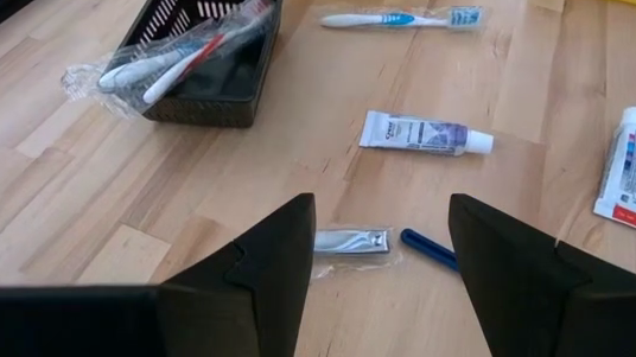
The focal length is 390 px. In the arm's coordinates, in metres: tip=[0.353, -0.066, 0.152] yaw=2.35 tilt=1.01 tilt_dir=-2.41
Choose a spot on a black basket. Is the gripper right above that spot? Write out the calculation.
Black basket: at (237, 70)
Where the gripper would land: (350, 335)
Offset right in the picture ≈ -0.101 m
Offset up in the picture ≈ 0.215 m
Picture right, in the arm's axes = (cos(yaw), sin(yaw)) = (cos(2.35), sin(2.35)) = (-0.703, 0.711)
Picture up, in the arm's axes = (-sin(yaw), cos(yaw)) = (-0.711, -0.703)
Move = offset right × picture right + offset up × picture up = -0.101 × (-0.703, 0.711) + 0.215 × (-0.711, -0.703) = (-0.082, -0.223) m
Goal = tip + move = (0.353, -0.066) + (-0.082, -0.223) = (0.271, -0.289) m
Length of the move = √((-0.082)² + (-0.223)²) = 0.238 m
Lined up (within 0.02 m)? 0.238 ≥ 0.02, so no
